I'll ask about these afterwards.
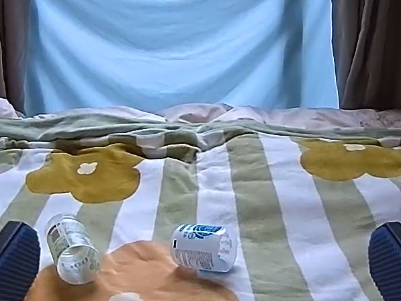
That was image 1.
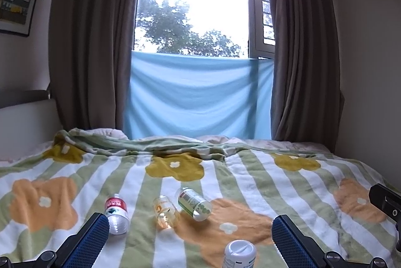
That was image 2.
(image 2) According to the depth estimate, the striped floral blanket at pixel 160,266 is 35.6 centimetres from the camera.
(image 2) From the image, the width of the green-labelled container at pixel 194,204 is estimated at 5.9 centimetres.
